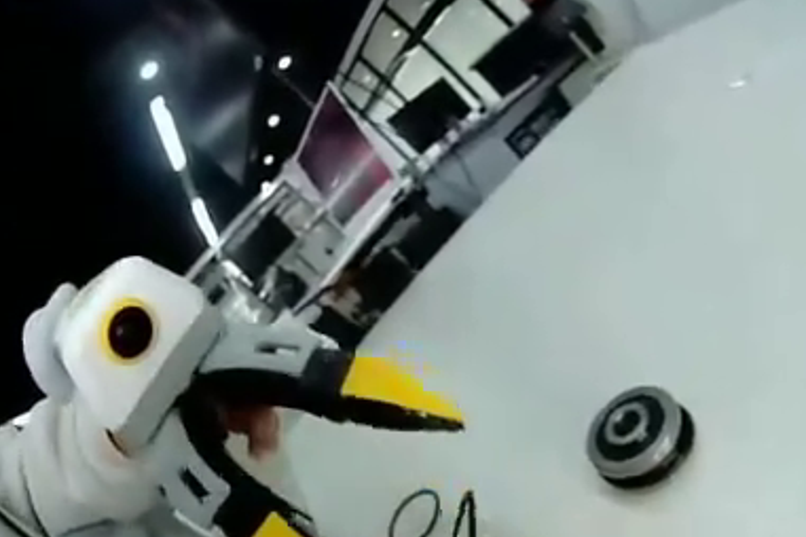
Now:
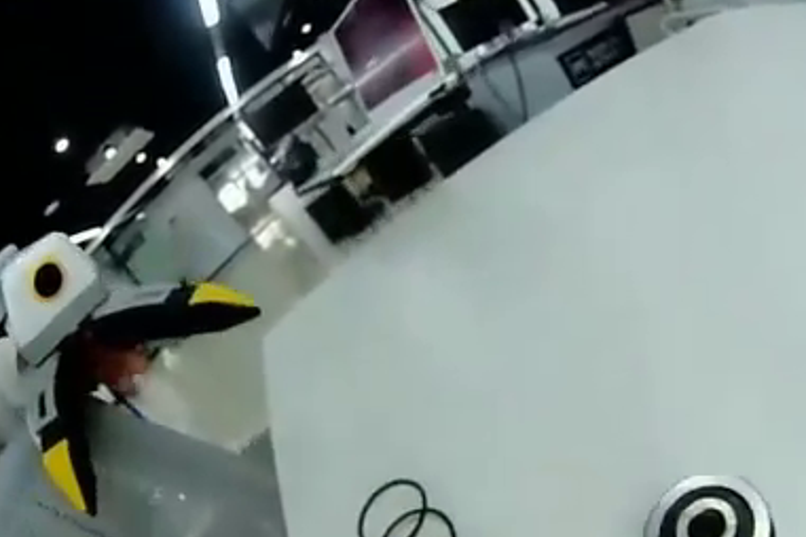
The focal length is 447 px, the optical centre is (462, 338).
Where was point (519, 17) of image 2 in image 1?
[463, 110]
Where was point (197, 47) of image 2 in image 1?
[169, 191]
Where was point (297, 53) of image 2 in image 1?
[265, 185]
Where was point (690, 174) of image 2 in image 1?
[607, 205]
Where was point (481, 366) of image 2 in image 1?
[466, 395]
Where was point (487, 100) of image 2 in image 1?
[449, 197]
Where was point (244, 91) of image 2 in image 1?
[222, 230]
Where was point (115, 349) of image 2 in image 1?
moved
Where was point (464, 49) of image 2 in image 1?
[419, 152]
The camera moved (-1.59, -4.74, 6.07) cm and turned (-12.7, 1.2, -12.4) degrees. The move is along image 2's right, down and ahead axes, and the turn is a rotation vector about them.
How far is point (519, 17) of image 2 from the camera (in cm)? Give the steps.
Same point in image 1: (463, 110)
Lens distortion: too large to triangulate
Estimated depth ≈ 221.9 cm
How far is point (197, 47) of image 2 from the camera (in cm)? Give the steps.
Same point in image 1: (169, 191)
Lens distortion: too large to triangulate
Estimated depth ≈ 298.1 cm
